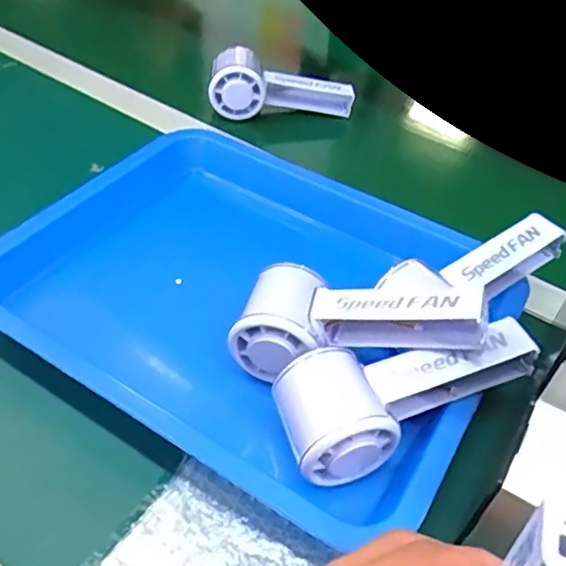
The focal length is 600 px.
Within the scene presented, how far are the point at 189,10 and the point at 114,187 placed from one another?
1.567 metres

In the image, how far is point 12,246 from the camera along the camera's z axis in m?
0.422

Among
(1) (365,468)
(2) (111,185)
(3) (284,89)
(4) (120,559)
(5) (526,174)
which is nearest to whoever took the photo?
(4) (120,559)

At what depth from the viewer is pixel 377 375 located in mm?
344

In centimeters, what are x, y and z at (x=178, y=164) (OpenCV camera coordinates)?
(-9.2, -10.5, 53.1)

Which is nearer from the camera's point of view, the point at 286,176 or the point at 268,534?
the point at 268,534

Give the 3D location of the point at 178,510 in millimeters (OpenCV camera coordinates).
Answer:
(-56, 123, 325)

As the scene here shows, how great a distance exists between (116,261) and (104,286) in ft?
0.078

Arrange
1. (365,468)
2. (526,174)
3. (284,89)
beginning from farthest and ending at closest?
1. (526,174)
2. (284,89)
3. (365,468)

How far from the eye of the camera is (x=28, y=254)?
0.435 meters

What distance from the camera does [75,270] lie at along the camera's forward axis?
472 millimetres

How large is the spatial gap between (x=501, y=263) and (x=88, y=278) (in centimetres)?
31.6

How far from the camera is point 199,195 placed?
21.72 inches

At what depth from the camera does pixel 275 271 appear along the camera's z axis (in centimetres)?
39.7

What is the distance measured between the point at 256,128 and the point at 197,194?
0.163 m

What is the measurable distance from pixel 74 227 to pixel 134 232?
2.32 inches

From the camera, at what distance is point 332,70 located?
1.097m

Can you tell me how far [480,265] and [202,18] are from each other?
1725mm

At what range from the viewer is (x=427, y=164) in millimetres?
1460

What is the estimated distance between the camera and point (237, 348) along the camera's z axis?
1.229 ft

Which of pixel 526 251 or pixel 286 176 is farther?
pixel 286 176

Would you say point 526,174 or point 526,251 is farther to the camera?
point 526,174

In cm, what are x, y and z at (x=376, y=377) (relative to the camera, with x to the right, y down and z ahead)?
(5.4, 5.4, 34.3)
